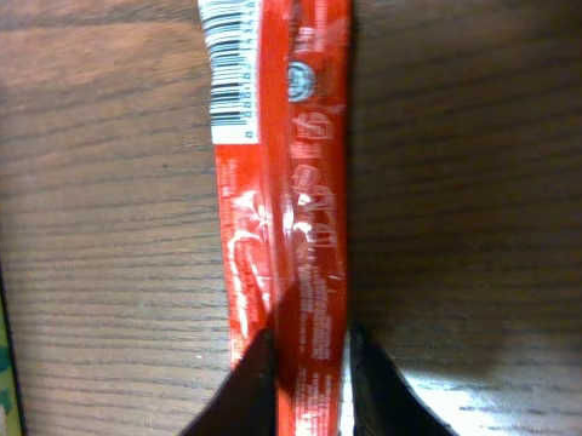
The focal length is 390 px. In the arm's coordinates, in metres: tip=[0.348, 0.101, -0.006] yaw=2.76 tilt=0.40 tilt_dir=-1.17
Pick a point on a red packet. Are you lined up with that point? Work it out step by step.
Red packet: pixel (277, 40)
Where the gripper would land: (303, 360)
Gap right in the image ≈ -0.006 m
Gap up in the image ≈ 0.073 m
Image right, in the arm's axes = (cos(yaw), sin(yaw)) = (cos(2.76), sin(2.76)) = (-0.928, 0.372)
Image up, in the arm's axes = (-sin(yaw), cos(yaw)) = (-0.372, -0.928)
Move = gap right × image right + gap up × image up = -0.006 × (-0.928, 0.372) + 0.073 × (-0.372, -0.928) = (-0.022, -0.070) m
Goal = tip + move = (0.348, 0.101) + (-0.022, -0.070) = (0.326, 0.031) m
Distance to move = √((-0.022)² + (-0.070)²) = 0.073 m
Lined up (within 0.02 m)? 0.073 ≥ 0.02, so no
